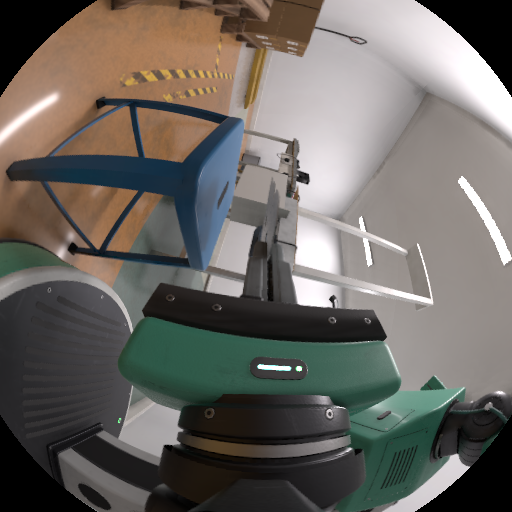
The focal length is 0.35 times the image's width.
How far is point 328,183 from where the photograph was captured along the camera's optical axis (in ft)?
12.053

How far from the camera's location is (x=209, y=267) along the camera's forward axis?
0.931m

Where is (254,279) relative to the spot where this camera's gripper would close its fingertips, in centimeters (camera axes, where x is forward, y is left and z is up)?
(-5.4, 1.1, -1.8)

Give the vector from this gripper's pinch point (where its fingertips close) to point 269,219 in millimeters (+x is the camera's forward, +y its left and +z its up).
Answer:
(15, -3, 33)

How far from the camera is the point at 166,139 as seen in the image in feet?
2.250

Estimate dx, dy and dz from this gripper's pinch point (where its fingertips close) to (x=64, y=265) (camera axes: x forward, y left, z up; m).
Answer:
(0.008, 0.316, -0.019)

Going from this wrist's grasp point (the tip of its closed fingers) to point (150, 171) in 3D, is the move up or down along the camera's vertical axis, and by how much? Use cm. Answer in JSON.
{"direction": "up", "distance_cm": 8.8}

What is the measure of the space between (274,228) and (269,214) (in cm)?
7.5

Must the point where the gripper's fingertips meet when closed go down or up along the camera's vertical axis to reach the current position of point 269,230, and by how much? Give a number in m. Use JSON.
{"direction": "up", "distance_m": 0.019}

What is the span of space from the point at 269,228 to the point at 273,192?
0.044m

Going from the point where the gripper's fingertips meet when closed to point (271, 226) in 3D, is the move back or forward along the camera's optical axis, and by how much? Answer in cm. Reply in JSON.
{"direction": "back", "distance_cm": 1.9}

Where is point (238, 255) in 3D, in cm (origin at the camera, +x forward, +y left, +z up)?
(344.5, 33.3, 1.0)

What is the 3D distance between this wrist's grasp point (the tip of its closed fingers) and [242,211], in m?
0.764

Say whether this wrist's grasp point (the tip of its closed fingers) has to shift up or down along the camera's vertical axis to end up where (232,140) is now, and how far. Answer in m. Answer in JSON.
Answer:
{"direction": "up", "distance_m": 0.183}

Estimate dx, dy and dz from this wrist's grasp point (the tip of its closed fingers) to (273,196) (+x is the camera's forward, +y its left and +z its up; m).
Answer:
(0.008, -0.007, 0.055)

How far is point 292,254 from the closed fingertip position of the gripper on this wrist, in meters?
0.637

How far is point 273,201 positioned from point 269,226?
24 millimetres

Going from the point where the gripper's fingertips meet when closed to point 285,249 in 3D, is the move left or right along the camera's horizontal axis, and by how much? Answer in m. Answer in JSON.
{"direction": "right", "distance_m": 0.119}

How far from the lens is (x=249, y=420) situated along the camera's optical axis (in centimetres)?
3.1

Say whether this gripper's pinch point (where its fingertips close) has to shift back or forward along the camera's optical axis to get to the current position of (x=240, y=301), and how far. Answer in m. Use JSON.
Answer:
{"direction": "back", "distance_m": 0.088}
